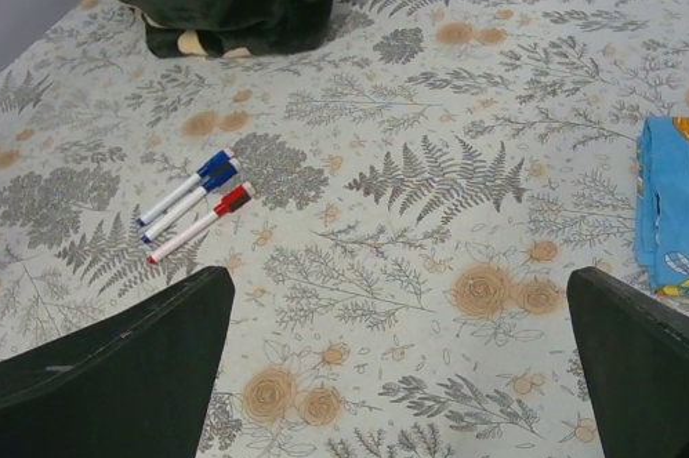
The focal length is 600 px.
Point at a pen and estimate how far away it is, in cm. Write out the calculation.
Pixel: (235, 200)
Endpoints: (148, 258), (253, 188)
Span in the image = sqrt((253 - 148)^2 + (258 - 188)^2) = 126 px
Physical span ≈ 11.0 cm
Distance = focal length * physical span / span in the image = 600 * 11.0 / 126 = 52.4 cm
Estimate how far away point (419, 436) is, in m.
0.387
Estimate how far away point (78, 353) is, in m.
0.089
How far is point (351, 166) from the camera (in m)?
0.549
